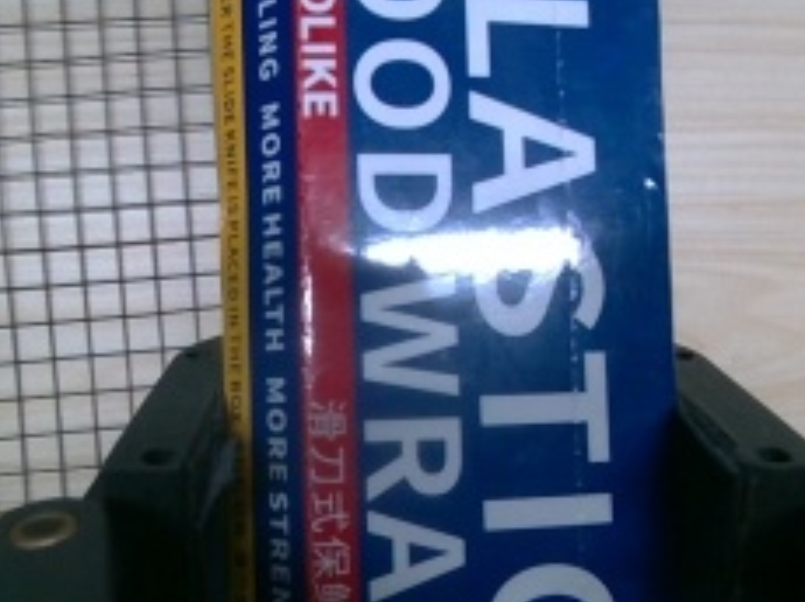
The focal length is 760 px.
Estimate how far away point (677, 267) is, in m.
0.283
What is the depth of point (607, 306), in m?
0.076
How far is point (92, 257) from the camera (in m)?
0.267
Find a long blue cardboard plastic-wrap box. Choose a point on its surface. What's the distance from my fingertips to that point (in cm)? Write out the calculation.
Where the fingertips would meet: pixel (425, 393), depth ≈ 11.4 cm
Long blue cardboard plastic-wrap box: pixel (439, 148), depth ≈ 7.4 cm
Ahead = object depth − fingertip depth = 7.4 − 11.4 = -4.0 cm
Right of the fingertips ≈ -0.2 cm
Down from the fingertips ≈ -2.7 cm
Straight-line distance = √(ahead² + right² + down²) = √((-4.0)² + (-0.2)² + (-2.7)²) = 4.8 cm
